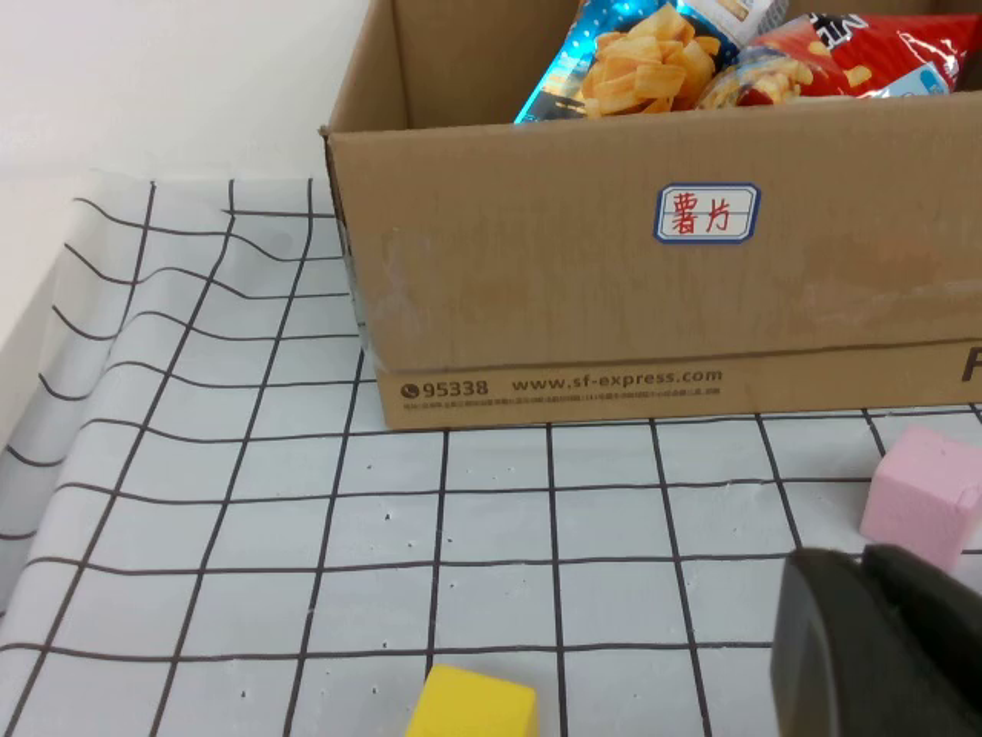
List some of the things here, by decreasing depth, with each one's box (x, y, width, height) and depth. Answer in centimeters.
1. blue chip bag: [516, 0, 273, 123], 41.6 cm
2. red snack bag: [698, 14, 284, 95], 41.5 cm
3. cardboard box: [325, 0, 657, 428], 36.8 cm
4. pink block: [861, 427, 121, 144], 34.4 cm

